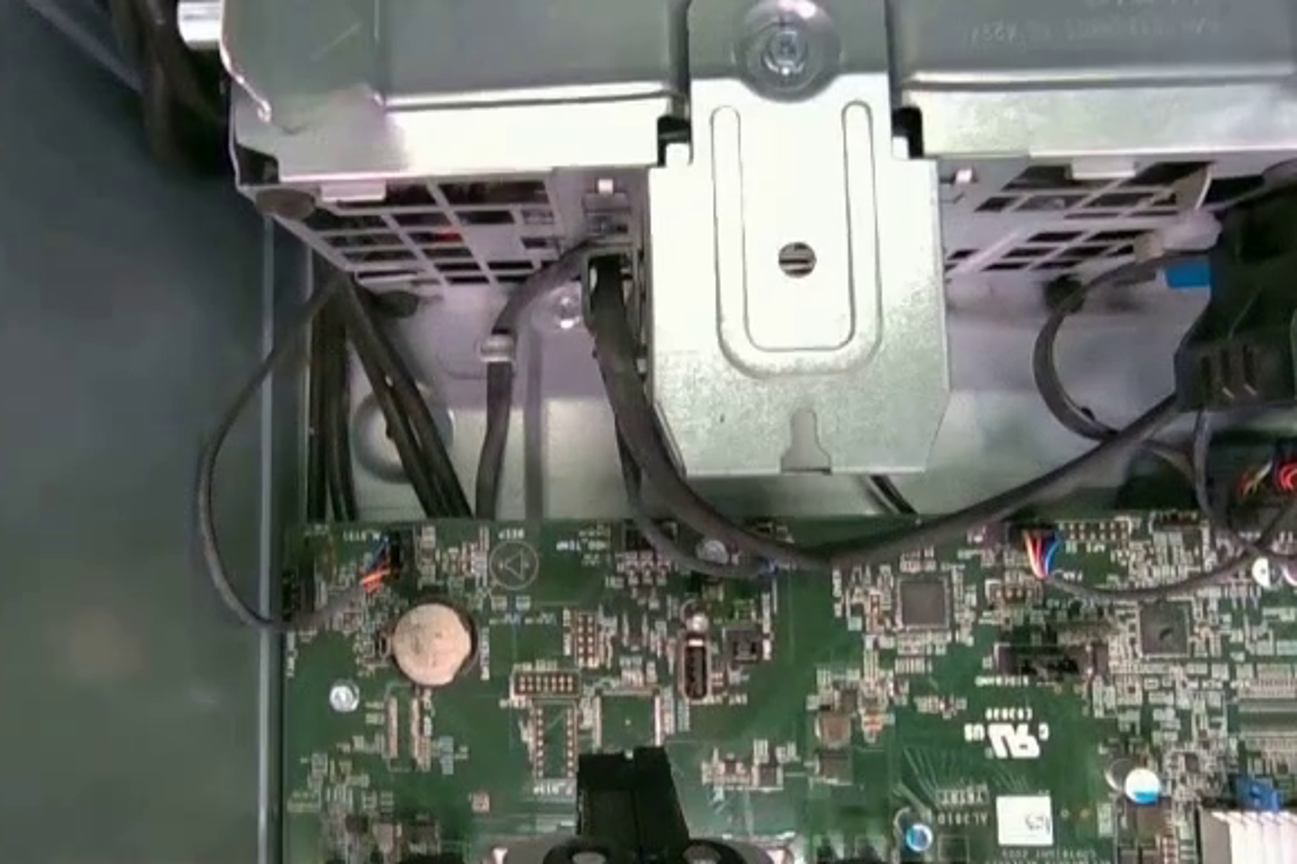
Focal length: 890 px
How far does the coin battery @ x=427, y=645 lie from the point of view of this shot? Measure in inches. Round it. Roughly 9 inches from the viewpoint.
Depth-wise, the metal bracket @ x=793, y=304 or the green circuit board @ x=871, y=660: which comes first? the metal bracket
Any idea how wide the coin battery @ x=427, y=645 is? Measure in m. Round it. 0.02 metres or so.
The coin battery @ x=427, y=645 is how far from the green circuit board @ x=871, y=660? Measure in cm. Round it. They're about 11 centimetres apart.
